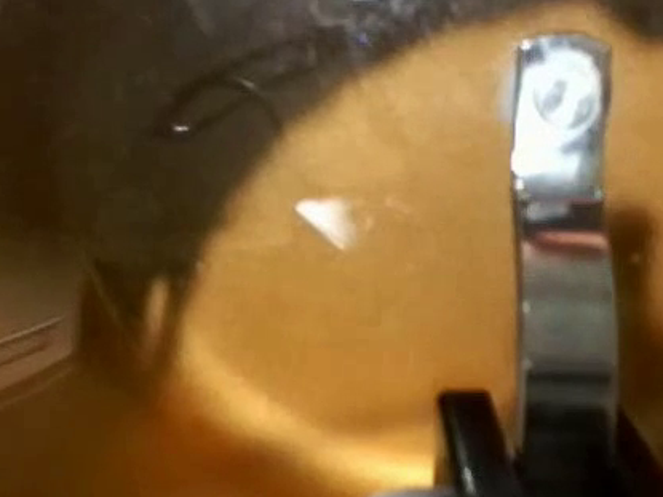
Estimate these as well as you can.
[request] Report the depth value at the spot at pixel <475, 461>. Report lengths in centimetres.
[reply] 14.3 cm
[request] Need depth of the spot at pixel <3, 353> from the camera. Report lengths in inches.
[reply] 7.9 in
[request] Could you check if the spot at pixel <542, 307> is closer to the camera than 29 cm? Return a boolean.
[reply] true
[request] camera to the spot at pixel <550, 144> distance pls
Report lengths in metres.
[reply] 0.161 m
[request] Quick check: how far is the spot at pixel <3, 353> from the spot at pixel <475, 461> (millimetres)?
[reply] 94 mm
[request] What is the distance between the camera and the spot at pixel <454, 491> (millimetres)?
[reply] 138 mm
